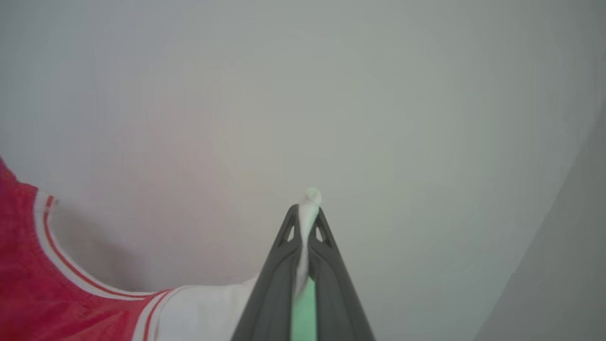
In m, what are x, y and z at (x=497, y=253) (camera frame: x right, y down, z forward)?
(0.193, 0.065, 0.226)

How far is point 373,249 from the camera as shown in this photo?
0.809ft

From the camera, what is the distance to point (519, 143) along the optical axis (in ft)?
0.63

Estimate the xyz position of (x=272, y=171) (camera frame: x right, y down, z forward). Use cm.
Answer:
(-3.1, -1.7, 23.7)

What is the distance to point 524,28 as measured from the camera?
0.17 m

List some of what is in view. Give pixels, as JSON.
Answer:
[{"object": "garment", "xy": [42, 283]}]

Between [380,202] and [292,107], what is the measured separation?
0.12 meters

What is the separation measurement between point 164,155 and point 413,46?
10.25 inches

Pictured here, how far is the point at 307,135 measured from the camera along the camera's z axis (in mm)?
219

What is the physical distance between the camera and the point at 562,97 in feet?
0.58

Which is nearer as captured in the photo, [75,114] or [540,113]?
[540,113]

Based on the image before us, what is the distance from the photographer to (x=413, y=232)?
0.764 feet

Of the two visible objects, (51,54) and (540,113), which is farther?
(51,54)

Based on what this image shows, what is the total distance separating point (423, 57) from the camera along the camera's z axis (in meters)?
0.18

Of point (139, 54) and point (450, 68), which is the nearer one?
point (450, 68)

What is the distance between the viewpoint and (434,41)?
180 mm

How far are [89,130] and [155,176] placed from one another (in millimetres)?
93

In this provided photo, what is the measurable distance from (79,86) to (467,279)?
46.4cm
